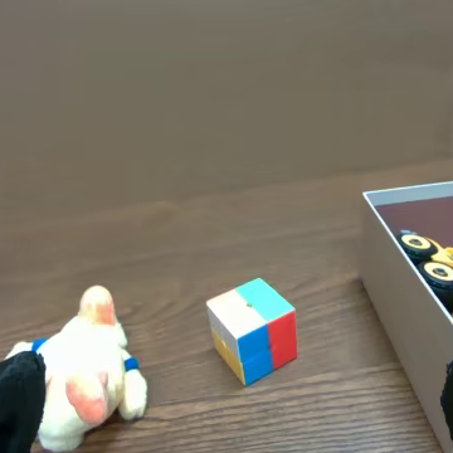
* **distance, fingertips to the colour-block cube:** 197mm.
